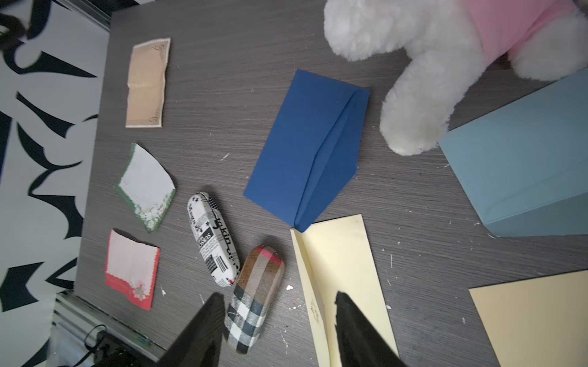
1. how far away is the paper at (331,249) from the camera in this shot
304 millimeters
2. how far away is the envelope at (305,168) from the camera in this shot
327 millimeters
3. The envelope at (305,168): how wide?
155 millimeters
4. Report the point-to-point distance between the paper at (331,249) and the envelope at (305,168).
120 millimeters
